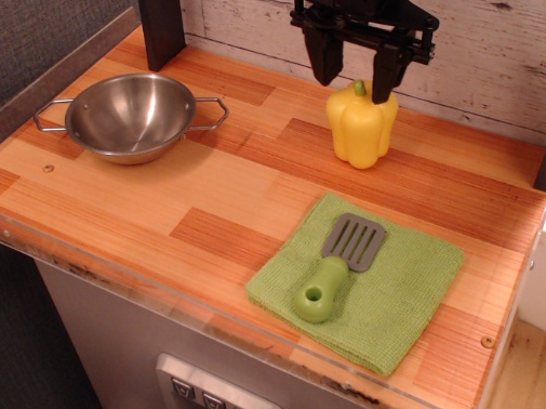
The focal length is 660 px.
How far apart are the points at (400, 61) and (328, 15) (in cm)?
6.1
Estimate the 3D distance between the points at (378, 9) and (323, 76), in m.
0.070
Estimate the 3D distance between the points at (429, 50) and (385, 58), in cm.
2.8
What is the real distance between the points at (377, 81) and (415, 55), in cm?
3.2
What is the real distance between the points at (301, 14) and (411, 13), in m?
0.078
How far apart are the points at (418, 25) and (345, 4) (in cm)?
4.8
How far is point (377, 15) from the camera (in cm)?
40.9
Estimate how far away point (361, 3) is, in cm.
40.3
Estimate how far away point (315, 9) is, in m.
0.435
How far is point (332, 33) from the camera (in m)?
0.441
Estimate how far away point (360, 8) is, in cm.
40.6
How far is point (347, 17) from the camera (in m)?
0.413
